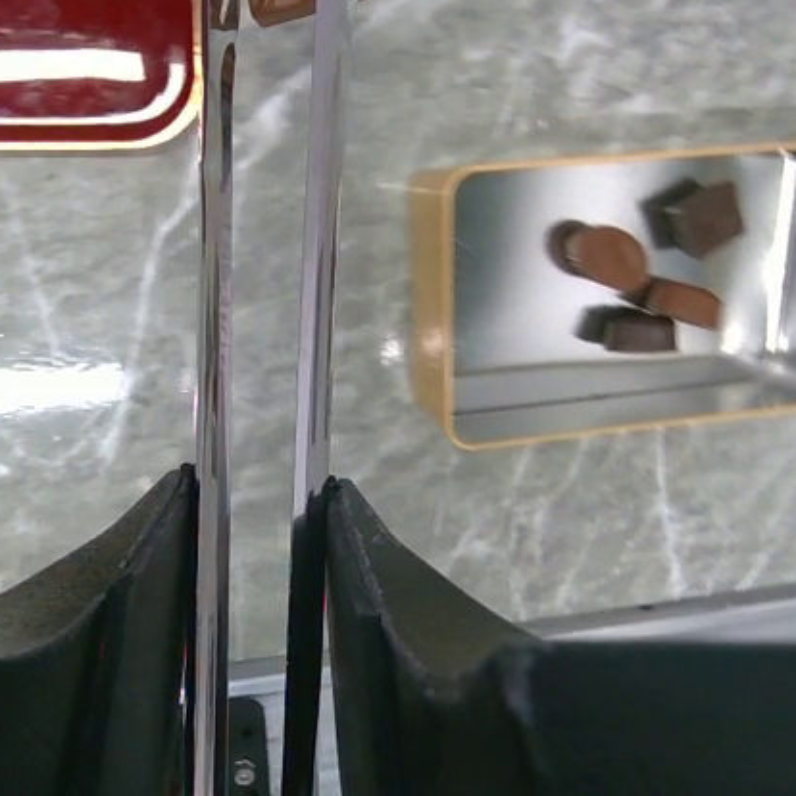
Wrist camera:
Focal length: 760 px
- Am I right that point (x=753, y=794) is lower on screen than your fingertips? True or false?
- true
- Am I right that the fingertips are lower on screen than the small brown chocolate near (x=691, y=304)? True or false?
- true
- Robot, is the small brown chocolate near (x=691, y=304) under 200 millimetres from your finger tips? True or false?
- false
